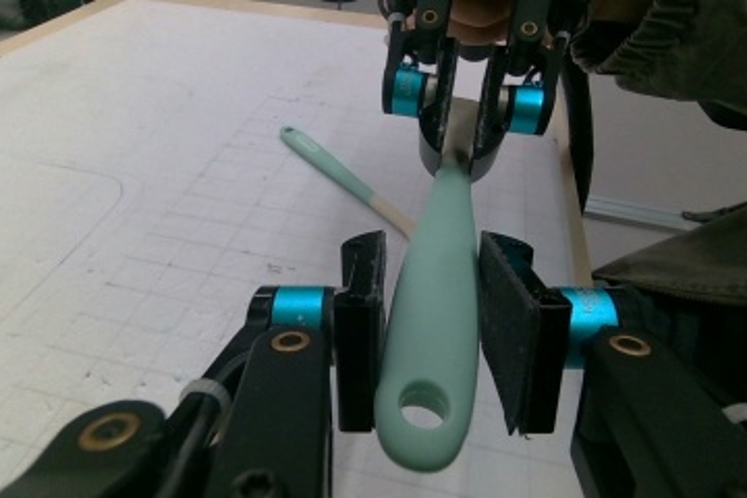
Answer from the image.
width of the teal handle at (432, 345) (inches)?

0.6 in

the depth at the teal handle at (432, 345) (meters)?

0.074 m

